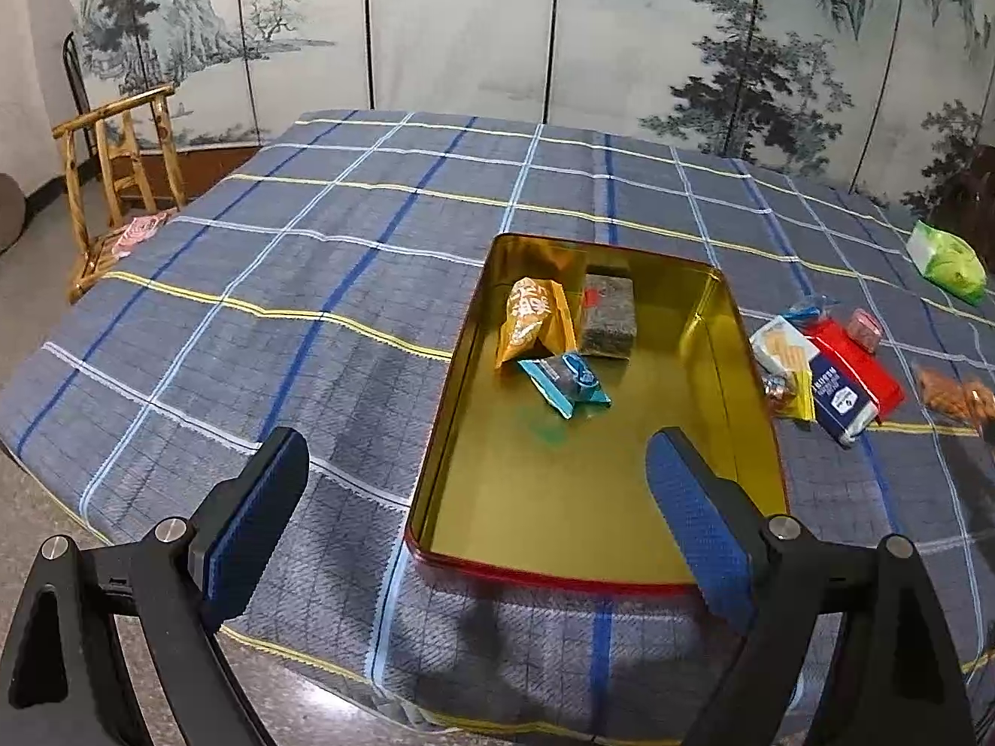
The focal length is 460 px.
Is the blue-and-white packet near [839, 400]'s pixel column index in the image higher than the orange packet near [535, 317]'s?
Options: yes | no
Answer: yes
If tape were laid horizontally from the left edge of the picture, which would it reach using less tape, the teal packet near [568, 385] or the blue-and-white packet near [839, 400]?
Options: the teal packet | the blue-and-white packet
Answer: the teal packet
